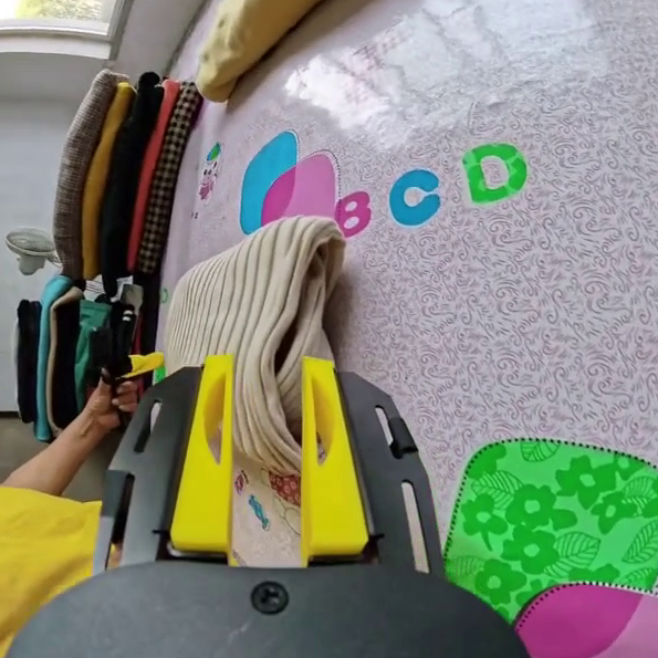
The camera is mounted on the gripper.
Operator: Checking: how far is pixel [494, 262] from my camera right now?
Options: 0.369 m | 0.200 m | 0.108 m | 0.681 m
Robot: 0.200 m
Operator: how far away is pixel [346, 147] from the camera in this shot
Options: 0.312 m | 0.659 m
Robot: 0.312 m
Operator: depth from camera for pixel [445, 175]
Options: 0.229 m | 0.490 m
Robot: 0.229 m
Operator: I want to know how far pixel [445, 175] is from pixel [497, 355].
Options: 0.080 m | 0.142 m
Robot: 0.142 m
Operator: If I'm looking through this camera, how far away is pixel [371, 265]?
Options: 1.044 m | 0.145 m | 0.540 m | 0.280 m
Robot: 0.280 m
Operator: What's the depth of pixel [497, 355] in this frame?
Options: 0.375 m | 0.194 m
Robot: 0.194 m
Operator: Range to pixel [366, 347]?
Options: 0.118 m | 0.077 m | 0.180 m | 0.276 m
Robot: 0.276 m
